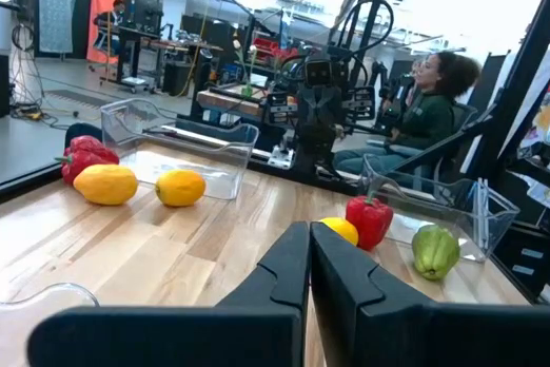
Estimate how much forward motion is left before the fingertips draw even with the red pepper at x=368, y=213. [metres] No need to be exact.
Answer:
Estimated 0.37 metres.
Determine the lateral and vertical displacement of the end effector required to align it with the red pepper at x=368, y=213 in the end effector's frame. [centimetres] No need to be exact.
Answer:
In gripper coordinates, pointing the fingers straight at the red pepper at x=368, y=213 calls for a shift of 12 centimetres to the right and 17 centimetres down.
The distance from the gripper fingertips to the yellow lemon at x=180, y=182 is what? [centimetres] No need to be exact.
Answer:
About 43 centimetres.
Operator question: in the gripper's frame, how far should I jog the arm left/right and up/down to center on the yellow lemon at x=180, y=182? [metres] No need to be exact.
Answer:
You'd move 0.16 metres to the left and 0.12 metres down.
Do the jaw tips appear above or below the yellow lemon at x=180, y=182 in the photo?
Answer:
The jaw tips appear below the yellow lemon at x=180, y=182 in the photo.
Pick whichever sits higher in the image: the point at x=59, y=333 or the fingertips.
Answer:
In the image, the fingertips appear higher than the point at x=59, y=333.
